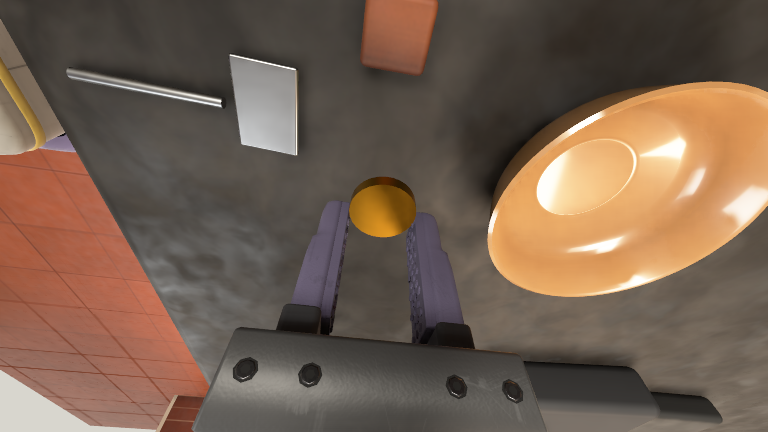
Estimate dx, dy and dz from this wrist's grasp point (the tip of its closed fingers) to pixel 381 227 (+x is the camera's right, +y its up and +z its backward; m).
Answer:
(0.001, -0.003, 0.005)

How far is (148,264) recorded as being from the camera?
0.248m

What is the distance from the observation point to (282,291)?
27.0cm

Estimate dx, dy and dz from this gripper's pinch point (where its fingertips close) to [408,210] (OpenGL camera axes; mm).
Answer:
(12, 4, 12)

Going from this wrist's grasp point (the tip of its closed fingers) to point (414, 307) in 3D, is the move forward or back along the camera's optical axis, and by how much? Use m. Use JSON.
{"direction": "back", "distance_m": 0.031}

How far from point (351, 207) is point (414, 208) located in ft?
0.085

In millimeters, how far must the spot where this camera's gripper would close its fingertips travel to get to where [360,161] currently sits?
64

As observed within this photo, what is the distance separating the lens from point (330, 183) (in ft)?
0.631

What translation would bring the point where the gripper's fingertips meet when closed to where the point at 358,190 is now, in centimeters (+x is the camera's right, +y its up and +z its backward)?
(-0.8, 1.2, 1.5)

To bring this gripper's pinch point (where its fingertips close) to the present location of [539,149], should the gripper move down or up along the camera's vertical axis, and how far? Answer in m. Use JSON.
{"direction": "up", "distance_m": 0.032}

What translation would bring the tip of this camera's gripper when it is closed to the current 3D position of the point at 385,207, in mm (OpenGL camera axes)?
(3, 6, 12)

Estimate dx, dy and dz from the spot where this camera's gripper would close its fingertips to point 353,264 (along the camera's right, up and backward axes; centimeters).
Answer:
(-2.4, -3.9, -11.4)

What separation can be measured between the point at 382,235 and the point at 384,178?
27 mm

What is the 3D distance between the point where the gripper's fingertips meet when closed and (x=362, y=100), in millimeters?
72

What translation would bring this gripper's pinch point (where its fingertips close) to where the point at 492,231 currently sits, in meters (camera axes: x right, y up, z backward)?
(0.061, -0.006, -0.025)

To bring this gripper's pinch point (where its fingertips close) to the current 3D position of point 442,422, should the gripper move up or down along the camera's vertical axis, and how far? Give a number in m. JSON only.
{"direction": "down", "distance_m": 0.039}

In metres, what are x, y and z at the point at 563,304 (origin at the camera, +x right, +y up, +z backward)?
(0.173, -0.085, -0.277)

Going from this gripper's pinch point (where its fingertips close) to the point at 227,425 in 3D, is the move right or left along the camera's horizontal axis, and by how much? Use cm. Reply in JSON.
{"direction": "left", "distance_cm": 2.6}

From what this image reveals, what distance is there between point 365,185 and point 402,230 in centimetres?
2.7

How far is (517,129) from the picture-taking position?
16.7 cm
